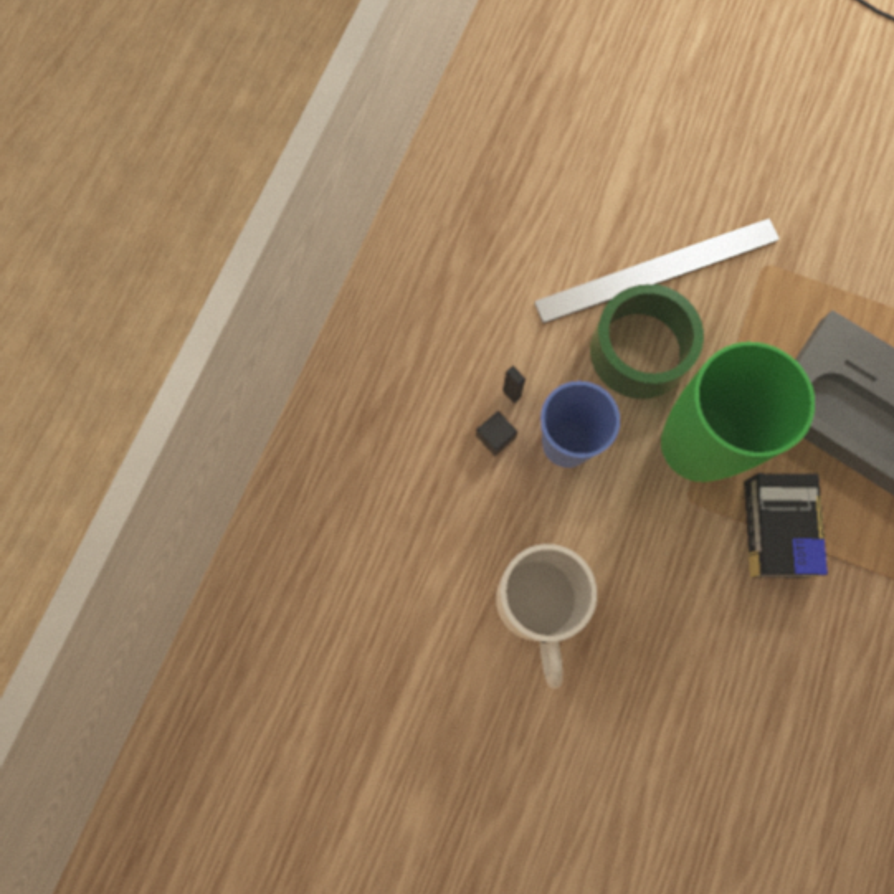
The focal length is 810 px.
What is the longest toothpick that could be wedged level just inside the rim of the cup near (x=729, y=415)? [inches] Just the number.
3
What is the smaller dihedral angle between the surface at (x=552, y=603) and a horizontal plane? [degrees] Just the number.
0
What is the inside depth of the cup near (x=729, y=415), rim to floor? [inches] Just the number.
5
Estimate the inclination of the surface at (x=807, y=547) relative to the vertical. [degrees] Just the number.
90
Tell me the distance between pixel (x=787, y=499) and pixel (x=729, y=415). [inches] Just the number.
4
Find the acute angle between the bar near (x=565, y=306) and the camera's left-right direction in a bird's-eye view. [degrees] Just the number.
20
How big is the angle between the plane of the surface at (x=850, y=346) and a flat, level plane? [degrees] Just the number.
0
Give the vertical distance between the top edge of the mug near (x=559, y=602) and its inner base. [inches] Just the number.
4
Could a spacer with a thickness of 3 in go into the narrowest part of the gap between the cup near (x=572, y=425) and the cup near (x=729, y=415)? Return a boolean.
false
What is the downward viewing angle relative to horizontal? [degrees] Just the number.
76
